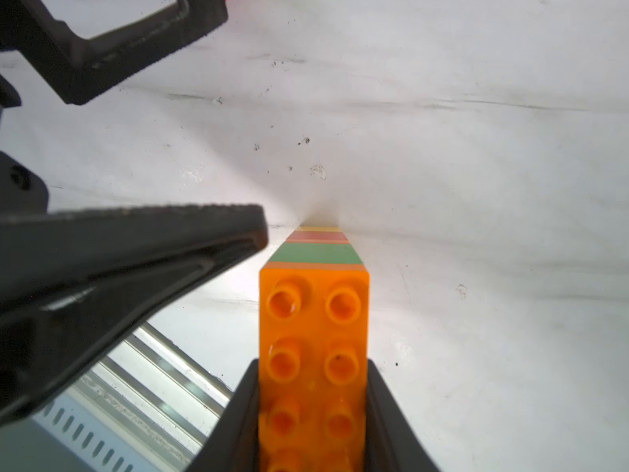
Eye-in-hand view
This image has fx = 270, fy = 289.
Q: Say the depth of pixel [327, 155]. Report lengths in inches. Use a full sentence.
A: The camera is separated from pixel [327, 155] by 8.0 in.
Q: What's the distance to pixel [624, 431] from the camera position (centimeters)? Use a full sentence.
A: The distance between the lens and pixel [624, 431] is 21.4 cm.
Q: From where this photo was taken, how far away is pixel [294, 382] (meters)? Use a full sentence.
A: Pixel [294, 382] is at a depth of 0.078 m.
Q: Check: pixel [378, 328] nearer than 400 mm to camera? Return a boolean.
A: true
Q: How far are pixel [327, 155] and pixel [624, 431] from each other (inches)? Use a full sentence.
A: The estimated distance from pixel [624, 431] to pixel [327, 155] is 11.8 in.
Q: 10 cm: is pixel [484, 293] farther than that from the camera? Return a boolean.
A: true
